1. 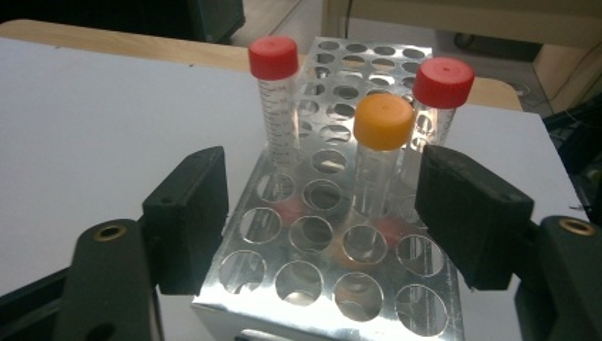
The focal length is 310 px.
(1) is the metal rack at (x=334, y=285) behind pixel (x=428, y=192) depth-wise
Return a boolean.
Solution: True
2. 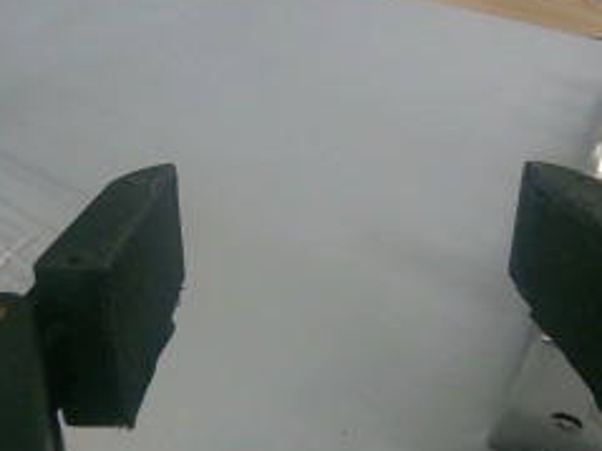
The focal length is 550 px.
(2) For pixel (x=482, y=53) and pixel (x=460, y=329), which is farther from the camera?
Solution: pixel (x=482, y=53)
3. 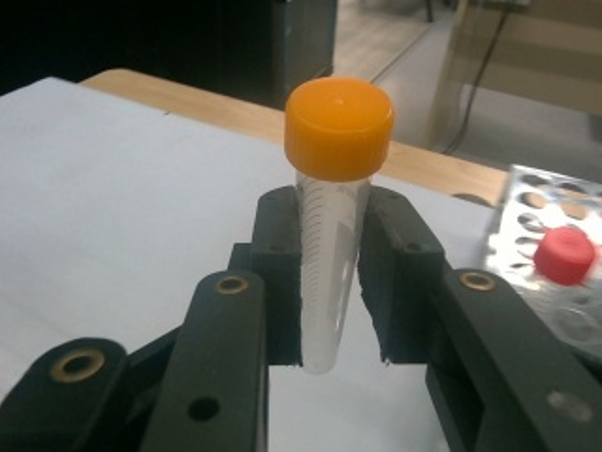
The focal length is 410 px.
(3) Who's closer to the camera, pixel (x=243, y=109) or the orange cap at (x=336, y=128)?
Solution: orange cap at (x=336, y=128)
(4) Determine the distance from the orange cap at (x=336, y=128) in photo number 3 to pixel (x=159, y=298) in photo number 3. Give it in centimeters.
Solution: 25.3
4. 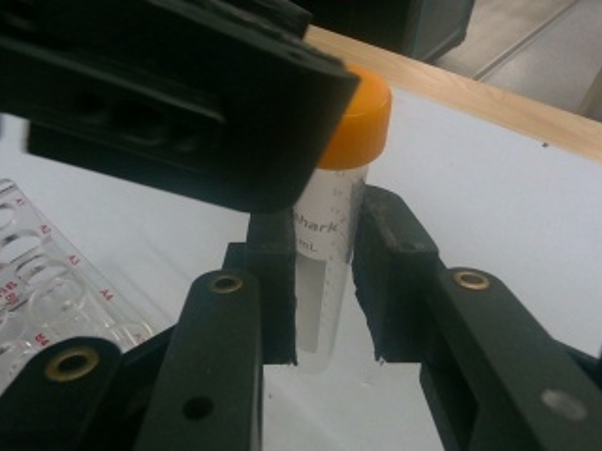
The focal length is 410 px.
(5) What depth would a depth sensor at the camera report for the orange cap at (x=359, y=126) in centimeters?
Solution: 6.8
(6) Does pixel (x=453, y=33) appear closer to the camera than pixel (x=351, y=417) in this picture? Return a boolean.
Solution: False
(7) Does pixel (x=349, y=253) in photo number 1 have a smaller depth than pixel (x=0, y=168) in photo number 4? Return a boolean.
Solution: True
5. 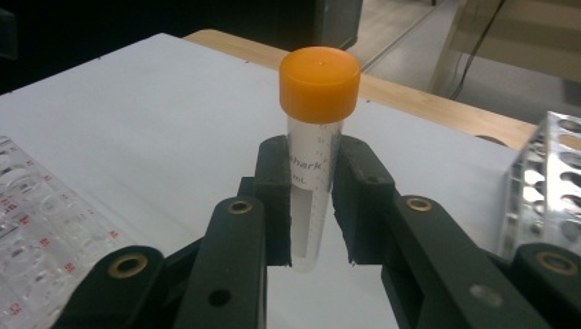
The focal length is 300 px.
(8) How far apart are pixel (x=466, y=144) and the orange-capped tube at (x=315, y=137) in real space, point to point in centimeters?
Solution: 31.7
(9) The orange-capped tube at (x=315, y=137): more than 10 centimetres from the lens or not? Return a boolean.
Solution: False
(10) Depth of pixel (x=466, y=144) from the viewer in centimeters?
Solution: 32.7
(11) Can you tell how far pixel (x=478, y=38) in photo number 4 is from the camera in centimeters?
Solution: 207.5
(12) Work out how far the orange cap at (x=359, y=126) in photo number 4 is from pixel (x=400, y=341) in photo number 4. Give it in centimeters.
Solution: 4.3
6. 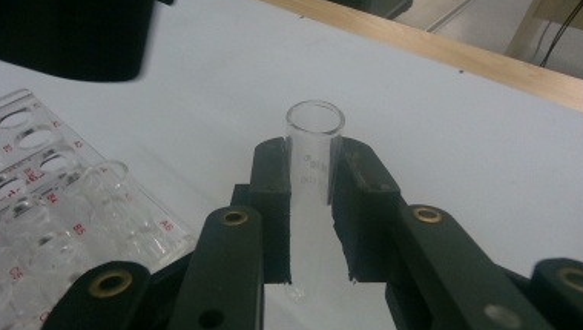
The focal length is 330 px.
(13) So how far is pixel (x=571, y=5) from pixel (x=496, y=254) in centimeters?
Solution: 133.3
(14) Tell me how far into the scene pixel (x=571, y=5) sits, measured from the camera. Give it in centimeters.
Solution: 110.7
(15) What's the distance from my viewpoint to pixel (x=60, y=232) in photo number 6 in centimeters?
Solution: 13.0
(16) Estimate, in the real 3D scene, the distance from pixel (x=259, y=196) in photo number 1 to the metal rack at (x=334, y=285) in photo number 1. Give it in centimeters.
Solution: 5.6
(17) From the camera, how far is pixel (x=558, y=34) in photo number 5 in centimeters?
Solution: 108.7
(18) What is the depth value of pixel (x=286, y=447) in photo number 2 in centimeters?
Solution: 19.4
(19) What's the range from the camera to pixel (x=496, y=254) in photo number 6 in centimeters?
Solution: 20.1
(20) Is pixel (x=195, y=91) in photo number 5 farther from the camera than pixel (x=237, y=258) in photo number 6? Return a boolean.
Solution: True
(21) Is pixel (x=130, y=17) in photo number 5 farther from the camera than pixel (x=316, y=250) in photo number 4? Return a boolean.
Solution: True
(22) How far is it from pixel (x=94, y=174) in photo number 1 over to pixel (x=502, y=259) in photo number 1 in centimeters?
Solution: 29.2
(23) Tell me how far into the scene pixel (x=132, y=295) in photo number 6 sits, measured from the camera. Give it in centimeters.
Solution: 5.4
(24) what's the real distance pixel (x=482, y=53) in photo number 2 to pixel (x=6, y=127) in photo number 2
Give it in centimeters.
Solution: 29.8
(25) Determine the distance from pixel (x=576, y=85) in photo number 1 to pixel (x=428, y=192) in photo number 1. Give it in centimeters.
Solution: 175.8
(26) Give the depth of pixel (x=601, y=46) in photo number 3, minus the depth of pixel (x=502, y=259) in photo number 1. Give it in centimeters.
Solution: 108.6
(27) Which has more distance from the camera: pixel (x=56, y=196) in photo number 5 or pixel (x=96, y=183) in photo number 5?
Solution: pixel (x=96, y=183) in photo number 5
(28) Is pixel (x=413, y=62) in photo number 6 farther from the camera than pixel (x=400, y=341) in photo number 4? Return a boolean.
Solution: True
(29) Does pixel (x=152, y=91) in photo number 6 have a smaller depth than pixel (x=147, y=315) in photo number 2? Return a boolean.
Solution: False
